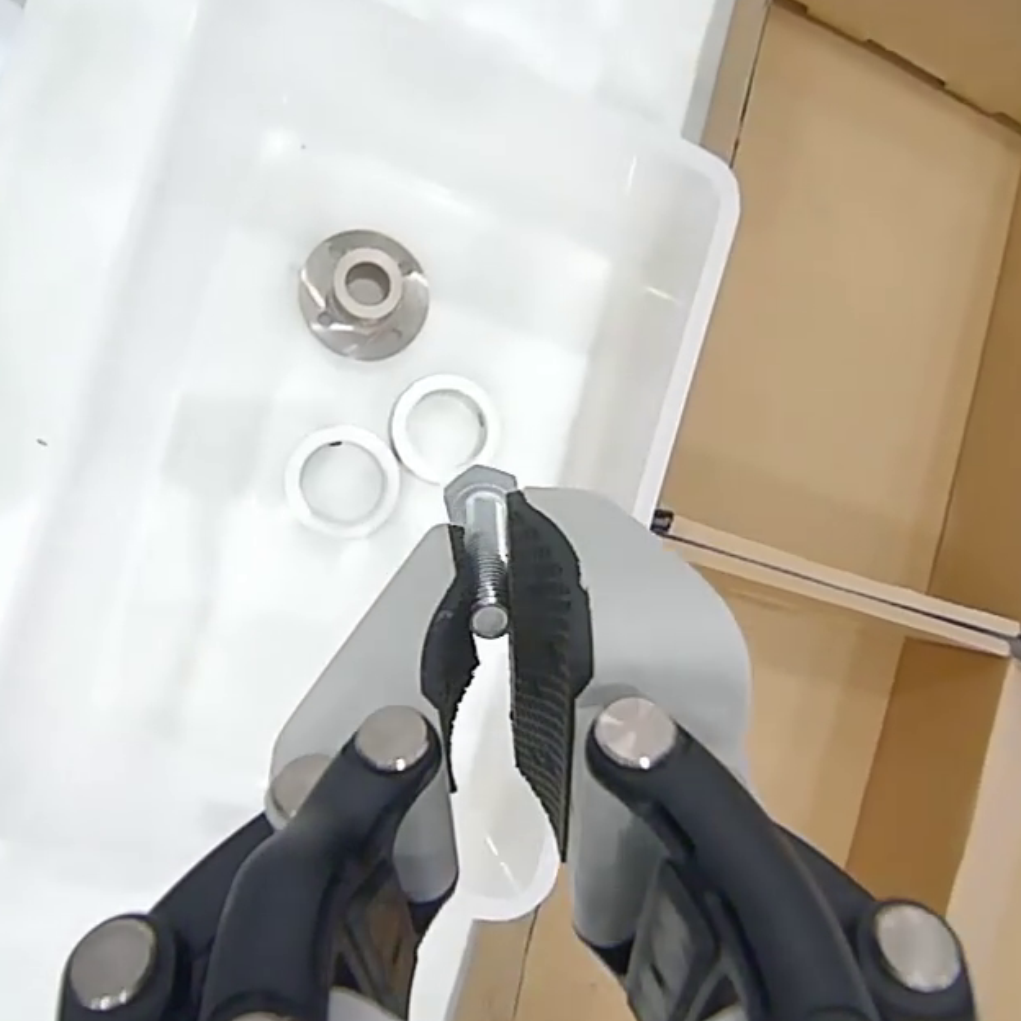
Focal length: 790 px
Camera-to-grey flanged hub range? I need it in cm. 34.2cm
I'd like to know the width of the grey flanged hub. I need it in cm. 5.5cm
Find the depth of the steel bolt. I need it in cm. 12.5cm
